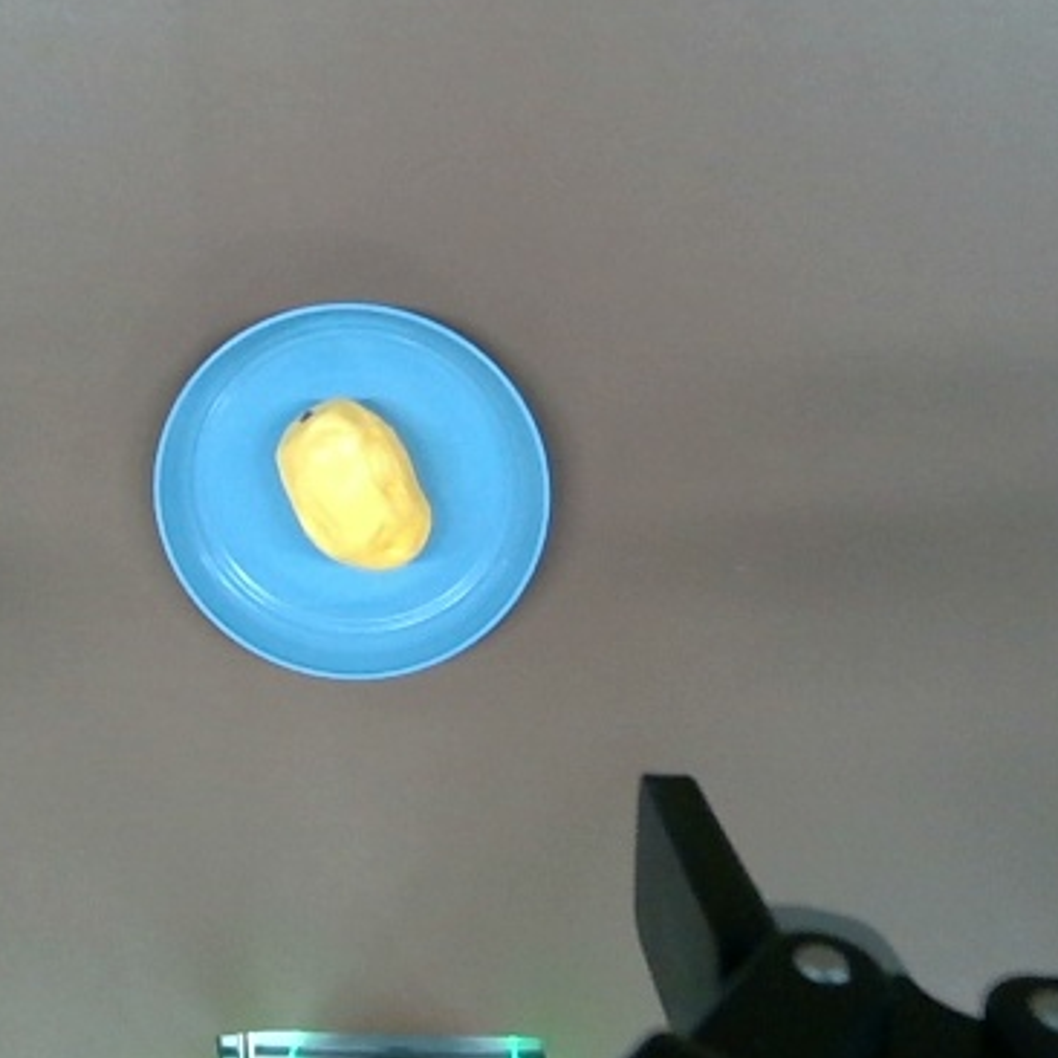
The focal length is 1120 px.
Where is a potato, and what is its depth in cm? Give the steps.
Pixel: (351, 484)
Edge pixels: (317, 405), (388, 569)
Span in pixels = sqrt((388 - 317)^2 + (569 - 405)^2) = 179 px
Actual span ≈ 8.7 cm
Distance = focal length * actual span / span in pixels = 1120 * 8.7 / 179 = 54.4 cm
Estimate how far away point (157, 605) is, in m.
0.598
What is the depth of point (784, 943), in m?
0.109
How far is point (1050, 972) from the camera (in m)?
0.611
